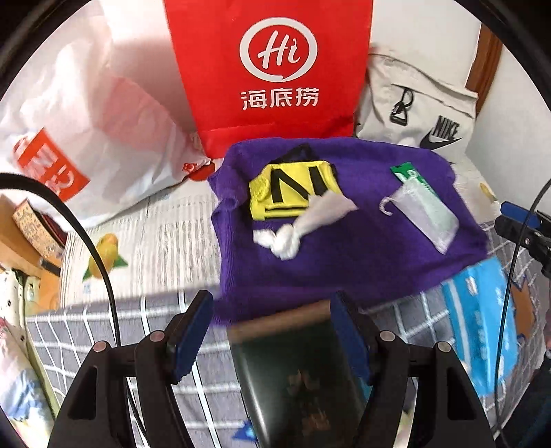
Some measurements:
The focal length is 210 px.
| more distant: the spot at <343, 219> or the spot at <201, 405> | spot at <343, 219> |
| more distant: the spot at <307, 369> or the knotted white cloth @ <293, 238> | knotted white cloth @ <293, 238> |
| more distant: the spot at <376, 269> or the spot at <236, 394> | spot at <376, 269> |
